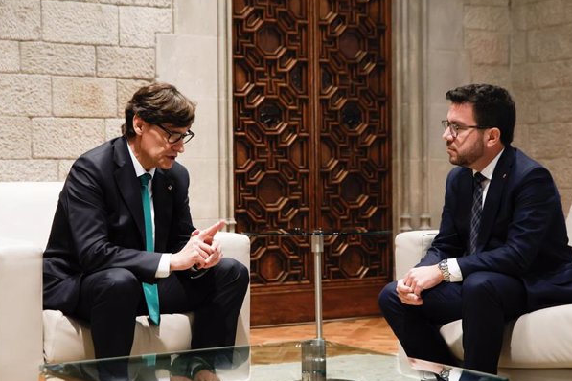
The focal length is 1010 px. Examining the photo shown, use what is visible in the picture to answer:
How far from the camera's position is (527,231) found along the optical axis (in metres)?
3.38

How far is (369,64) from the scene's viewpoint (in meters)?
6.49

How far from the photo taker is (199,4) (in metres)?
5.81

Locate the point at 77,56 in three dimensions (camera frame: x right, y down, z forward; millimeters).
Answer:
(-1126, -721, 5461)

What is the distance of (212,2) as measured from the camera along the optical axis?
5845mm

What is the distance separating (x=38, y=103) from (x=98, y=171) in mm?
1967

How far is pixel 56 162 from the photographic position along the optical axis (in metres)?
5.42

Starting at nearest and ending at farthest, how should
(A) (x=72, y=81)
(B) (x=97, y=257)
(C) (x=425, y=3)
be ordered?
1. (B) (x=97, y=257)
2. (A) (x=72, y=81)
3. (C) (x=425, y=3)

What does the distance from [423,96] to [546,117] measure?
852mm

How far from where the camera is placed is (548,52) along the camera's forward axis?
257 inches

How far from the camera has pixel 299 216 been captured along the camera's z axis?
628cm

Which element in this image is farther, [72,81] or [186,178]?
[72,81]

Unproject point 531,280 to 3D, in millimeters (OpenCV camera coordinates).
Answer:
(828, 306, 3393)

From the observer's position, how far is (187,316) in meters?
3.59

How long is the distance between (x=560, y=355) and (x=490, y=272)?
384mm

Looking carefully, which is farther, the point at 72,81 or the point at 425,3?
the point at 425,3

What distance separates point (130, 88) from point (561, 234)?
114 inches

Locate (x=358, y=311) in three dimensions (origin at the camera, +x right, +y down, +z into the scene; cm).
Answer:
(47, 78, 647)

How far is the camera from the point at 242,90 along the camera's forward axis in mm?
6096

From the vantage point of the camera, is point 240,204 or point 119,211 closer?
point 119,211

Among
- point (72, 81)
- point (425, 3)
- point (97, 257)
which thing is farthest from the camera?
point (425, 3)

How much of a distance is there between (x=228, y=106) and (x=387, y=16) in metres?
1.30

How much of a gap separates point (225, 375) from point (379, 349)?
2.69 m
